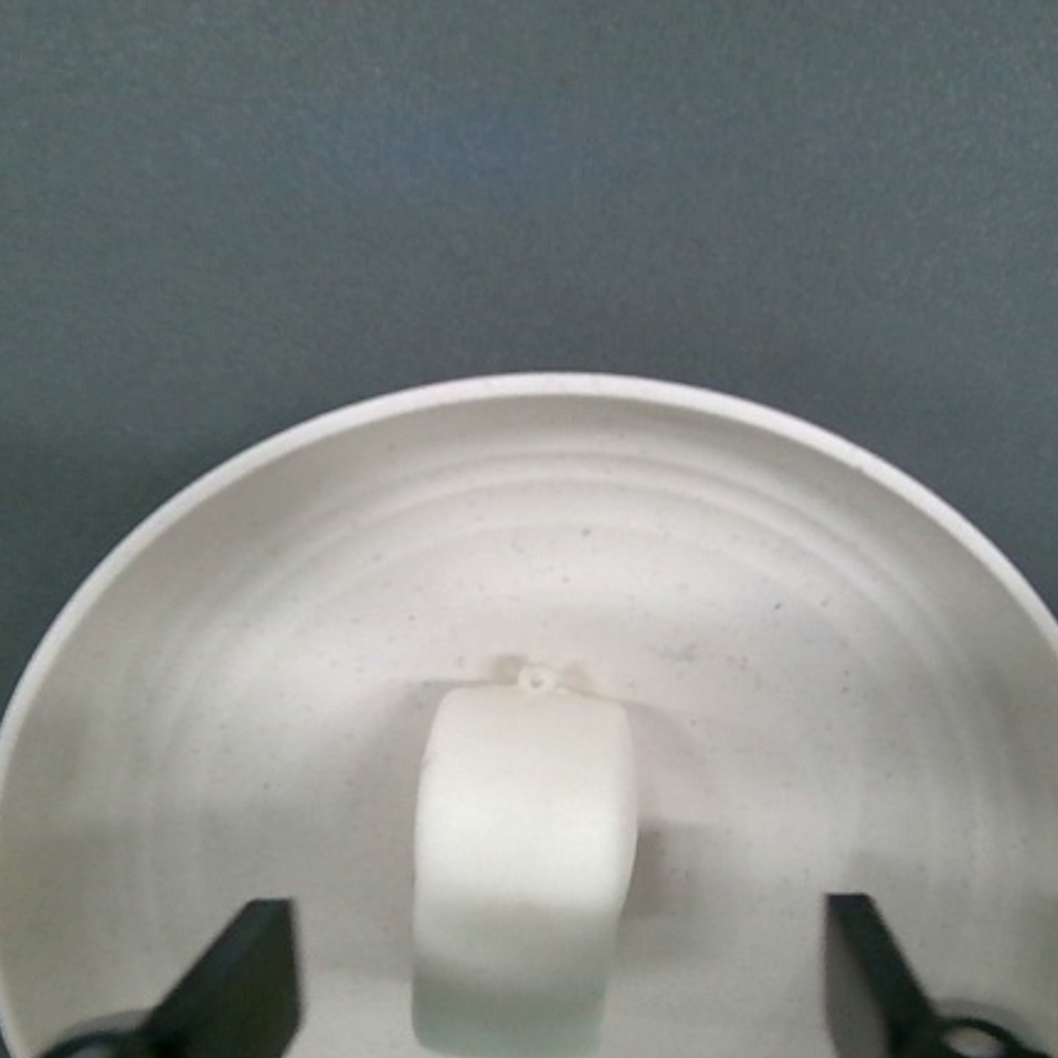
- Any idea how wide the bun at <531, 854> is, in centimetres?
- Looks like 3.5 centimetres.
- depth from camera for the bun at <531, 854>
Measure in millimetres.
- Its depth is about 152 millimetres.
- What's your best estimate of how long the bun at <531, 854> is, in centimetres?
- It measures roughly 6.2 centimetres.
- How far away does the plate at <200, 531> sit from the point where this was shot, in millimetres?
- Depth: 153 millimetres.
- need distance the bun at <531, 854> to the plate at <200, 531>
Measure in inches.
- They're about 2.9 inches apart.
